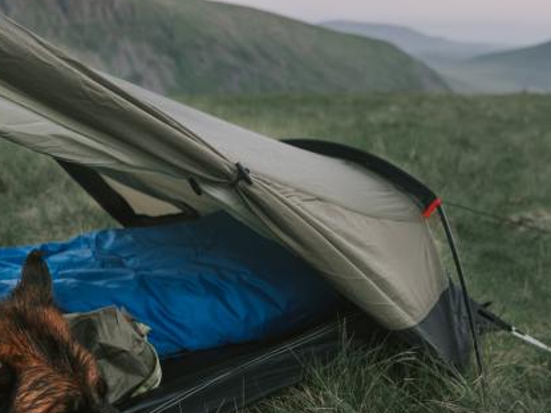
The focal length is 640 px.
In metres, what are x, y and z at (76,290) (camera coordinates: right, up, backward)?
(-1.26, -0.53, -3.96)

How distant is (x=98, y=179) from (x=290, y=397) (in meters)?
2.91

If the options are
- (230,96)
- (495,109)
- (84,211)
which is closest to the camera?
(84,211)

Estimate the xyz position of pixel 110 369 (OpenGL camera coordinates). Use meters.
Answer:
(-0.83, -0.82, -3.11)

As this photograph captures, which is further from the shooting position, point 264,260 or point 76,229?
point 76,229

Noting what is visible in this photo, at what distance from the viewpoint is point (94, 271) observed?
4296 mm

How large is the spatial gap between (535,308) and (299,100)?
52.2ft

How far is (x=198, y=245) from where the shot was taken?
15.1 ft

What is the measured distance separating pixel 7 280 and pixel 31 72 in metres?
1.88

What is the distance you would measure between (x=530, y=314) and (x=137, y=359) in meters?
3.45

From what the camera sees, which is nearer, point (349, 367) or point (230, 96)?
point (349, 367)

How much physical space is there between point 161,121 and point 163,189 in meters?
2.08

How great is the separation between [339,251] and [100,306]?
5.06 feet

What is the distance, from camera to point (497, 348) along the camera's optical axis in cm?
424

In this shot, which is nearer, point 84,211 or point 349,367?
point 349,367

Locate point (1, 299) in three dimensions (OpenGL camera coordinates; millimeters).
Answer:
(-1217, -414, -2757)

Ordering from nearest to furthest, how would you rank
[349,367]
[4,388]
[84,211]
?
[4,388] < [349,367] < [84,211]

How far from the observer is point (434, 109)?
59.4 feet

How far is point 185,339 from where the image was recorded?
3709 millimetres

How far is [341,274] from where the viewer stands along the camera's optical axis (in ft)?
10.9

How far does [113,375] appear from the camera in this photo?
309 cm

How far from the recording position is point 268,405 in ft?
10.8

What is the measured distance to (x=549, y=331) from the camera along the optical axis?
4881 mm
